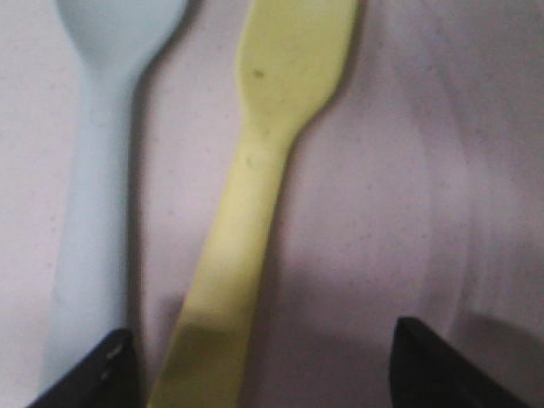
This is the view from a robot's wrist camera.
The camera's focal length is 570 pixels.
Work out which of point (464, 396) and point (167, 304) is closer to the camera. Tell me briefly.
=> Should be point (464, 396).
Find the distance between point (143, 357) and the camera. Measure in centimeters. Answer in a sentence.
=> I'd estimate 13.1 cm.
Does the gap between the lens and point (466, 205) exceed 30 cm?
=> No
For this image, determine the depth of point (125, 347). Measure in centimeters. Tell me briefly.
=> Roughly 10.2 cm from the viewpoint.
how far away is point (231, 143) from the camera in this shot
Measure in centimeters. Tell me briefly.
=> 13.5 cm or so.
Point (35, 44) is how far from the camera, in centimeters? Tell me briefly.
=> 13.6 cm or so.
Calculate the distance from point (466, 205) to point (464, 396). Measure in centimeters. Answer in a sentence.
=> My estimate is 5.7 cm.
